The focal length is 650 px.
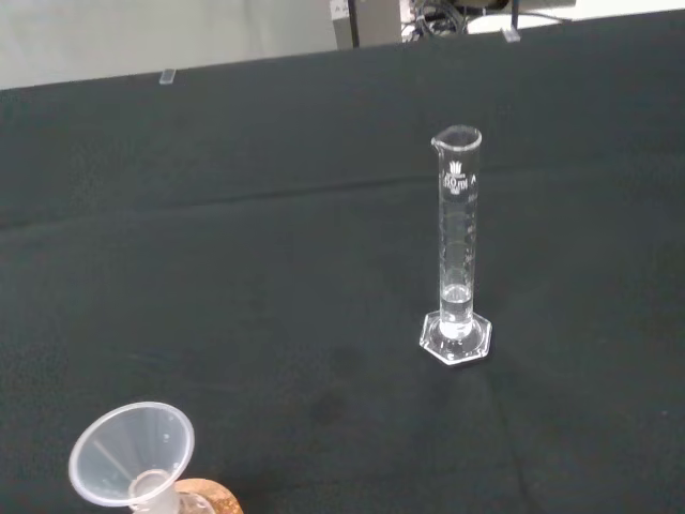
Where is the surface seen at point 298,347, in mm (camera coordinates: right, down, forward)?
(-41, 77, 560)

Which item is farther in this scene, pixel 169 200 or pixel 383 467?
pixel 169 200

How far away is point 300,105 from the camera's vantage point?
2.832ft

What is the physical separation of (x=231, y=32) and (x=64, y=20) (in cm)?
46.2

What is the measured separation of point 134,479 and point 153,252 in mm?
339

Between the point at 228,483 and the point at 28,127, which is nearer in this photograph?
the point at 228,483

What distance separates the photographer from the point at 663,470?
17.70 inches

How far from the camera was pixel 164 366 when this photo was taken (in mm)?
560

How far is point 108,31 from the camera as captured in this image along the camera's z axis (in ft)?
6.195

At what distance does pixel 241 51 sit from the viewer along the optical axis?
2015 mm

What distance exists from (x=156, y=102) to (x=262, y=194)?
28.4 cm

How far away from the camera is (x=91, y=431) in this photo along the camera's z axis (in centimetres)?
35.7

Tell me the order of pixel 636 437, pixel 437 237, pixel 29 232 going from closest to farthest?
pixel 636 437 → pixel 437 237 → pixel 29 232

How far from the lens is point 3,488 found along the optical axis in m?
0.489

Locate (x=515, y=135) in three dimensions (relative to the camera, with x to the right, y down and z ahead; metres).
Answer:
(0.198, -0.143, 0.764)

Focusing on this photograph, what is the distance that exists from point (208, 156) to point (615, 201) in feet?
1.512

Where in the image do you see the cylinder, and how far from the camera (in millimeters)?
(457, 247), 471 millimeters

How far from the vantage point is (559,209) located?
659 millimetres
